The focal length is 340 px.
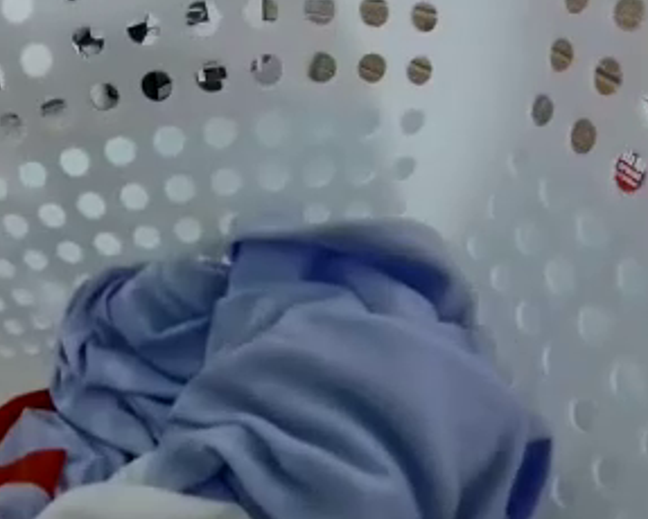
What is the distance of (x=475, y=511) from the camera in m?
0.085

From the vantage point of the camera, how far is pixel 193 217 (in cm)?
11.6

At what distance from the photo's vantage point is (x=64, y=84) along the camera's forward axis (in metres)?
0.082

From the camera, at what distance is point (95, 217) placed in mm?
105

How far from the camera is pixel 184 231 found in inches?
4.62

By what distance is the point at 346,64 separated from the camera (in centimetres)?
10.6

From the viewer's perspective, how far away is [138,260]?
116 millimetres

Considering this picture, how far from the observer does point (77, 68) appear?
82 mm

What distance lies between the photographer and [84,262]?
110 mm
